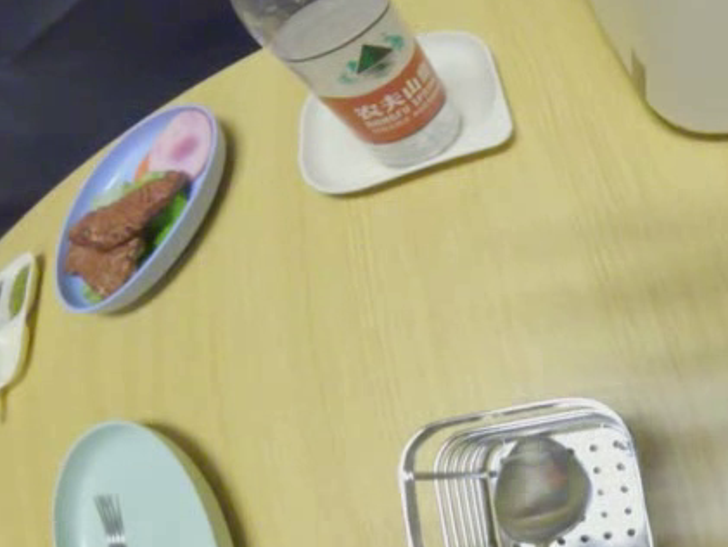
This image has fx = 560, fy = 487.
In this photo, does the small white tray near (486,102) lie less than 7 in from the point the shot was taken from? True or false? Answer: false
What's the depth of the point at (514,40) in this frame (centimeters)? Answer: about 36.5 cm
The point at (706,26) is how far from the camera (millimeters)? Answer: about 189 mm
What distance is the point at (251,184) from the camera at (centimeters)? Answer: about 41.7 cm
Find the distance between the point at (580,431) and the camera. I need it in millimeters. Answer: about 226 mm
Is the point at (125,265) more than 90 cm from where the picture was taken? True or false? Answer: false
